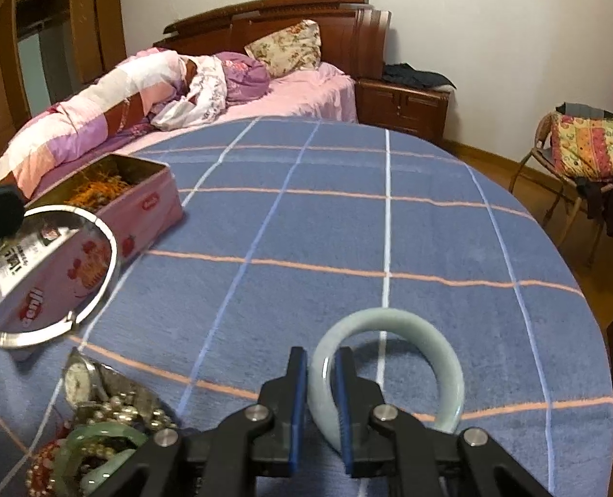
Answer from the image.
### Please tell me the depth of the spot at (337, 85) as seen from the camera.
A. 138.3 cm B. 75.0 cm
A

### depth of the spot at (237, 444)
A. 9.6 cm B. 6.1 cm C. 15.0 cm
B

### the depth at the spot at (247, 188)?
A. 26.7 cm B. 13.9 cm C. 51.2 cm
A

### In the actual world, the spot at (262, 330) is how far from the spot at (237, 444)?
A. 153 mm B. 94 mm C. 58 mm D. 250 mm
B

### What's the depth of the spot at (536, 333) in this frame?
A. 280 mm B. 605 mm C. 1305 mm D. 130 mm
D

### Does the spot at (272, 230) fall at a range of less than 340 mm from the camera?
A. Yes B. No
A

